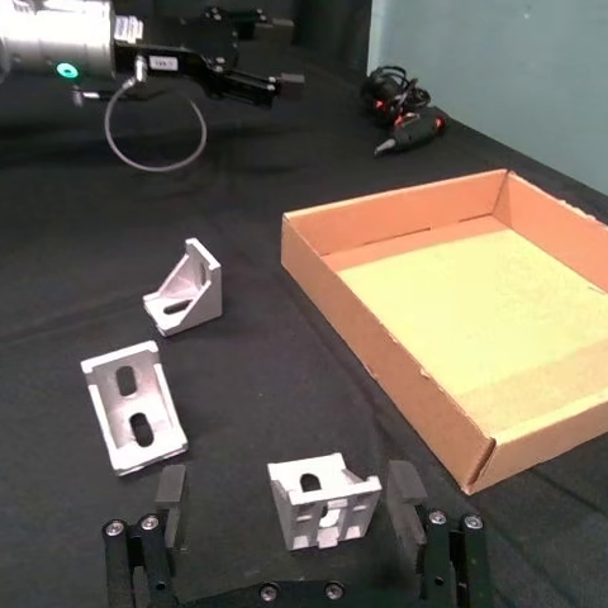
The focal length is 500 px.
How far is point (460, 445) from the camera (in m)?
0.22
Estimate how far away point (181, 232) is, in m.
0.39
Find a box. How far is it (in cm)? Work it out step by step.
Position in the image: (498, 310)
Edge pixels: (411, 188), (606, 431)
Span in the image = sqrt((606 - 411)^2 + (431 - 188)^2) = 312 px
Physical span ≈ 20.4 cm
Distance = focal length * physical span / span in the image = 500 * 20.4 / 312 = 32.7 cm
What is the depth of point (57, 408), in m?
0.26
